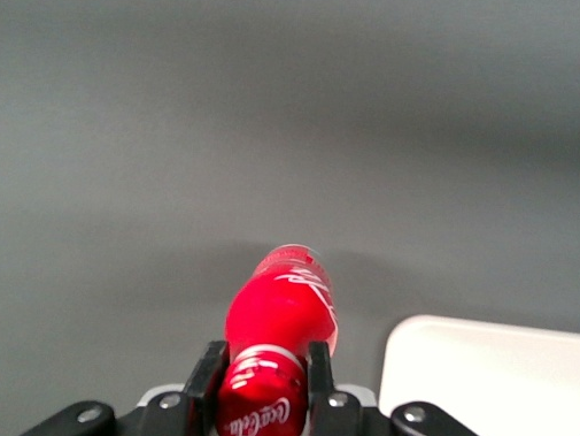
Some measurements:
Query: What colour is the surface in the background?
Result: Grey
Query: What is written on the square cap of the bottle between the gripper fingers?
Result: The bottle's cap is round, not square, and has white Coca-Cola lettering on it.
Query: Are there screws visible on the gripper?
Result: Yes, several silver ones.
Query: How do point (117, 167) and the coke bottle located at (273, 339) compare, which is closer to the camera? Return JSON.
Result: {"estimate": "coke bottle located at (273, 339)"}
